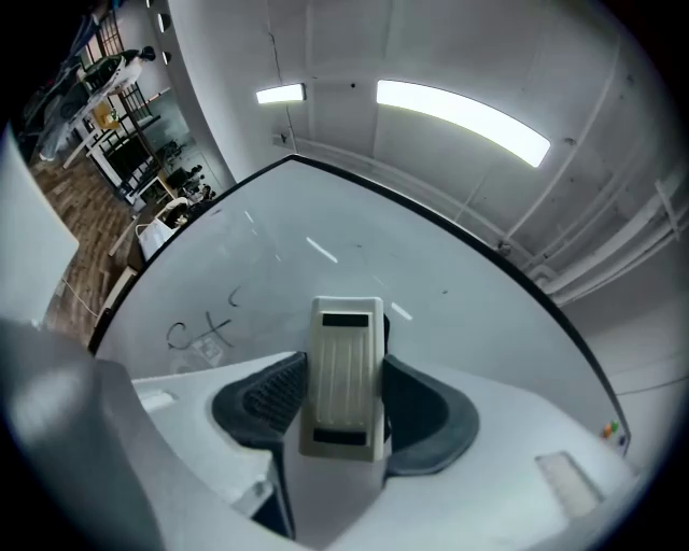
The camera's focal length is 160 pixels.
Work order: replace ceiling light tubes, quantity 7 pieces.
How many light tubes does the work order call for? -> The work order calls for 7 pieces.
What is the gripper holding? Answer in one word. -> Eraser
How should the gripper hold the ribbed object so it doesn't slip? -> Grip it firmly by its long sides.
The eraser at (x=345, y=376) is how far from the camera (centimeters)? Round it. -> 9
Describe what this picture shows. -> A wrist-camera view of a gripper with dark fingers in front of a whiteboard with a few marks on it, with ceiling lights above and a cluttered room to the left.
